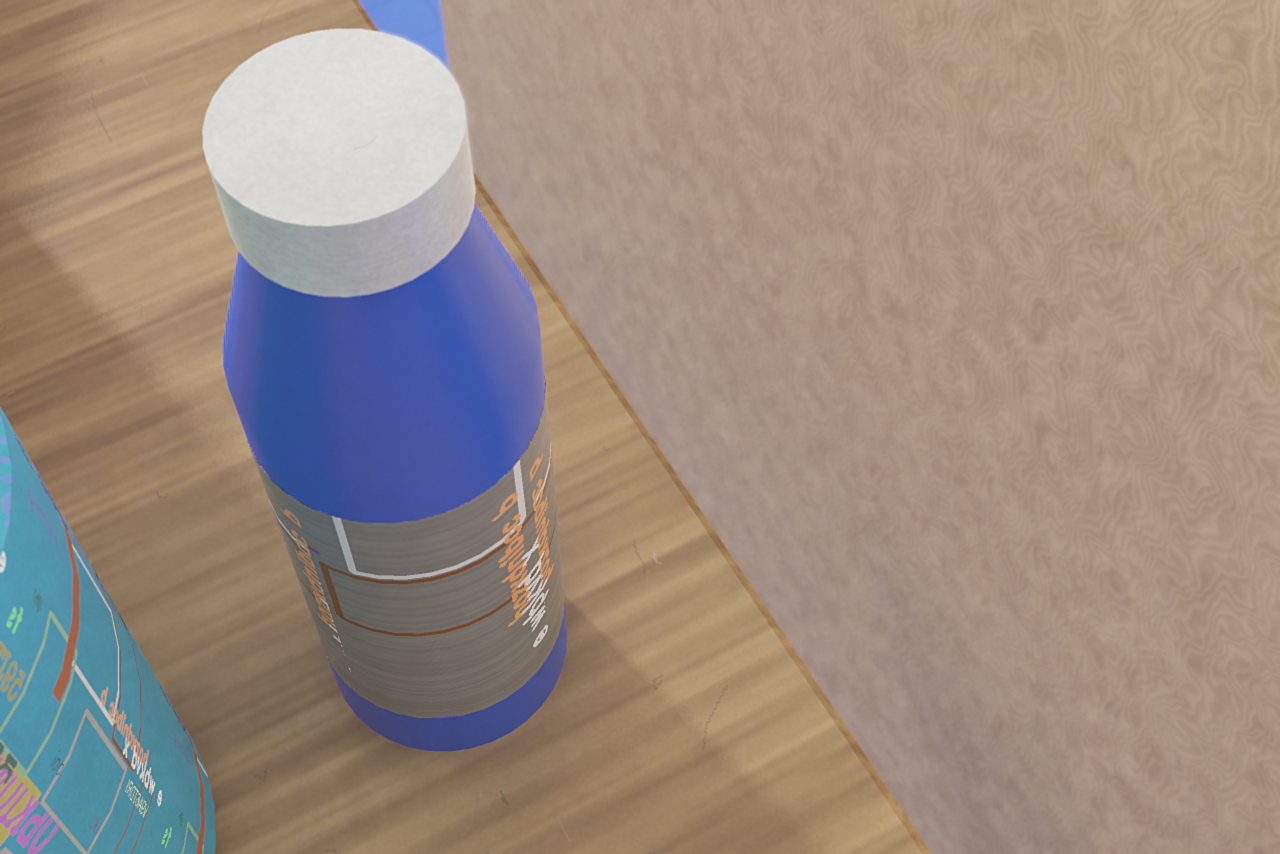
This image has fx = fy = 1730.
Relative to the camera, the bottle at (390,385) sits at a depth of 8.4 inches.
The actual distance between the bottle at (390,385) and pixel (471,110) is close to 43.3 inches.
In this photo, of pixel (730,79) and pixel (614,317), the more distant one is pixel (614,317).
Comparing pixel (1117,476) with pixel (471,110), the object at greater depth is pixel (471,110).
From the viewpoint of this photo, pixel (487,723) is 11.7 inches away.
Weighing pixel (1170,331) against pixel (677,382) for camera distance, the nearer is pixel (1170,331).
